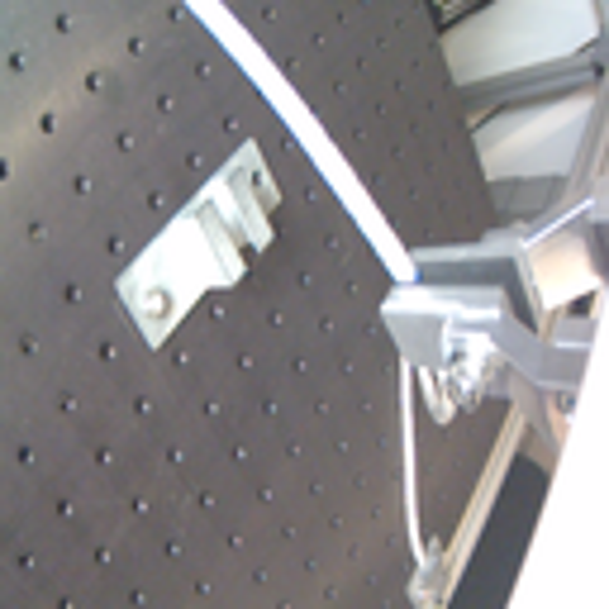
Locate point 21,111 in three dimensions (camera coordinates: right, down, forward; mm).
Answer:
(-114, -59, 179)

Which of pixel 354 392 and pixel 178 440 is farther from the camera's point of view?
pixel 354 392

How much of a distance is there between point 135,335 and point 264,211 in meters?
0.080

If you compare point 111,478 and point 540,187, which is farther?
point 540,187

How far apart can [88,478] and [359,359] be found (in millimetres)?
162

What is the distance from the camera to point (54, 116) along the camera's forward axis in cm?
18.8

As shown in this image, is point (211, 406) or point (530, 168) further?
point (530, 168)

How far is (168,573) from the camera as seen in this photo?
22.2cm

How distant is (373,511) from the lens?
307 mm

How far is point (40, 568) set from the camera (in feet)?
0.608

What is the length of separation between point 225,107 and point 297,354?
0.104m

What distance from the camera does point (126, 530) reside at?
0.687ft

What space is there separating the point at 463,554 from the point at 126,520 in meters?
0.283

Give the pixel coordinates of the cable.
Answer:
[311,130]

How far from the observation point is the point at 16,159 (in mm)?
179

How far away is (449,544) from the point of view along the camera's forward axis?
1.183ft

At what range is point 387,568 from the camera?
1.038 ft

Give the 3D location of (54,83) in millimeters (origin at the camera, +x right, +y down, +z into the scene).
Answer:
(-103, -70, 187)
